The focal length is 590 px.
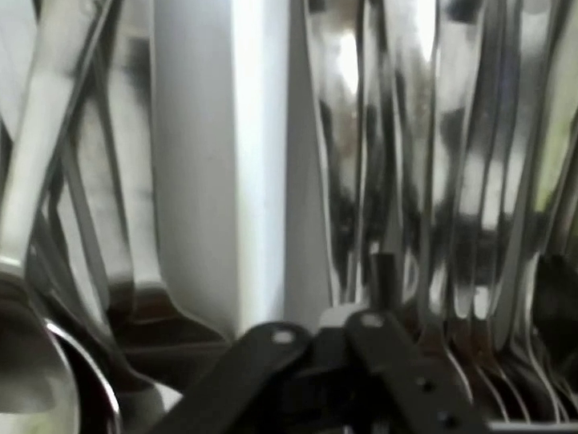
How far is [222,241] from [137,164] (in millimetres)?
35

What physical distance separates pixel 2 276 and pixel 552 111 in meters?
0.161

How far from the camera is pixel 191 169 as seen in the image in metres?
0.180

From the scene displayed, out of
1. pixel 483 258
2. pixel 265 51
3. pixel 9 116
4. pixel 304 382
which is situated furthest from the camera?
pixel 483 258

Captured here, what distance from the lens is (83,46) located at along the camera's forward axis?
0.154 m

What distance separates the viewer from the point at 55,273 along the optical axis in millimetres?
174

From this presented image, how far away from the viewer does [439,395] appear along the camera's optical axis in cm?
9.1

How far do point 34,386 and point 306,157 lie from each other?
102 mm

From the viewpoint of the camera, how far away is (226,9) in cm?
16.6

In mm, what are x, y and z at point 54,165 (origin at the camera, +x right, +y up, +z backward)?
(-60, 13, -160)

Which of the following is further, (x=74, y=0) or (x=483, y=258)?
(x=483, y=258)

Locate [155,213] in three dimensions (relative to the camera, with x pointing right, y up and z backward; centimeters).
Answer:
(-3.7, 0.1, -17.1)

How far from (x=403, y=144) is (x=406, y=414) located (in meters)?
0.101

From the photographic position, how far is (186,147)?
178 mm

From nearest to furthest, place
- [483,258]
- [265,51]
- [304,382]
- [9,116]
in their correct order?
1. [304,382]
2. [265,51]
3. [9,116]
4. [483,258]

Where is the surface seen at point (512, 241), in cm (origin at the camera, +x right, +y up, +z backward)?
(7.1, -0.8, -18.1)

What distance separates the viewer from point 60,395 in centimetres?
17.7

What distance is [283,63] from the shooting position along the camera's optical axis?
15.9 centimetres

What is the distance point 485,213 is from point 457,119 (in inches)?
1.22

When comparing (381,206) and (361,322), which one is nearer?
(361,322)

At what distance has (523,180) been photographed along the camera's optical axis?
0.175 metres

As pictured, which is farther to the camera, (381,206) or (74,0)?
(381,206)

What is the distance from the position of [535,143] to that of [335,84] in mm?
64
